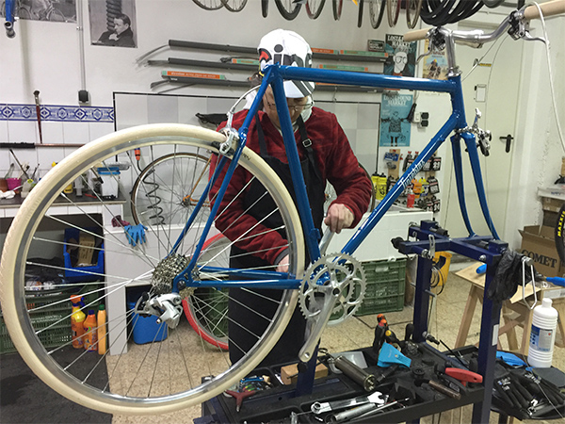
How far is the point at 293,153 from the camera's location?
1075 mm

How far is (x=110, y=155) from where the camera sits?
822mm

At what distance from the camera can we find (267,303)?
4.43 feet

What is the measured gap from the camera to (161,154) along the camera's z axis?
9.52 feet

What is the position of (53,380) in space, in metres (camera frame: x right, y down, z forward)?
(-0.46, 0.34, 0.84)

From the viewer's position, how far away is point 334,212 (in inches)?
45.3

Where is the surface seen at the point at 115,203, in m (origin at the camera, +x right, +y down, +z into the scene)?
(-0.92, -0.04, 2.31)

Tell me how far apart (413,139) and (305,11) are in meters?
1.39

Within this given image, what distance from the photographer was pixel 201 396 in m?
1.00

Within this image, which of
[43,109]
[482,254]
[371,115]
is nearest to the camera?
[482,254]

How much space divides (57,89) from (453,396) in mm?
2743

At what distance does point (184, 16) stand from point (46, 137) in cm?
120

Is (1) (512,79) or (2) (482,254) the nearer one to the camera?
(2) (482,254)

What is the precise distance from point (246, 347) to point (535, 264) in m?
2.99

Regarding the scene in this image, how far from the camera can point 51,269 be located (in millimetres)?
2496

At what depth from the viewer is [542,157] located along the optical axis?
4055 millimetres

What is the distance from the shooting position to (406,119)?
3.58 metres

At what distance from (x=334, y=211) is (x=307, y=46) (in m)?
0.46

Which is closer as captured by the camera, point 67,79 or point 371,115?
point 67,79

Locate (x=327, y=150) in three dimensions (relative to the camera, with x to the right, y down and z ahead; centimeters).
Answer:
(14, -19, 131)

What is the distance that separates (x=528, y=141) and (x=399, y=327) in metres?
2.45

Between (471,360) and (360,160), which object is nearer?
(471,360)

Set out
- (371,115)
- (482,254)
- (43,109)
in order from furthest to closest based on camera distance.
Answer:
(371,115) > (43,109) > (482,254)
